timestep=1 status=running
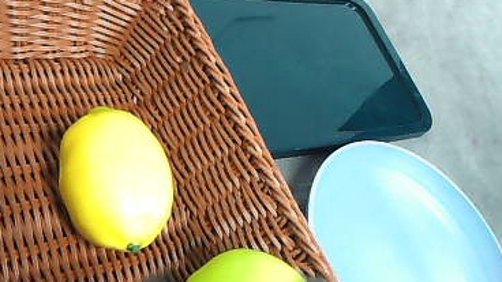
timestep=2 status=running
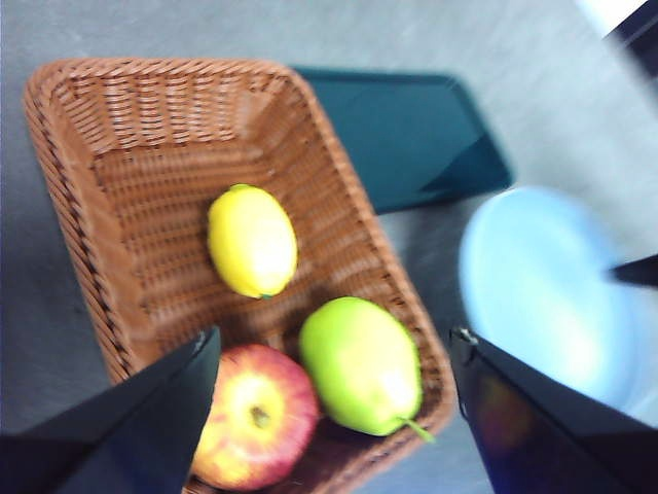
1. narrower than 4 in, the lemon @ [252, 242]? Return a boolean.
true
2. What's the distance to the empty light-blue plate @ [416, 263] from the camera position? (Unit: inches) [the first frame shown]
18.8
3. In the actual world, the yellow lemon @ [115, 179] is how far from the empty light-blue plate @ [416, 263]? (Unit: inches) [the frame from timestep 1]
10.8
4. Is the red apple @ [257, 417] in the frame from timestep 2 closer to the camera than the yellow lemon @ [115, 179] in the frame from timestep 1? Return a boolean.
true
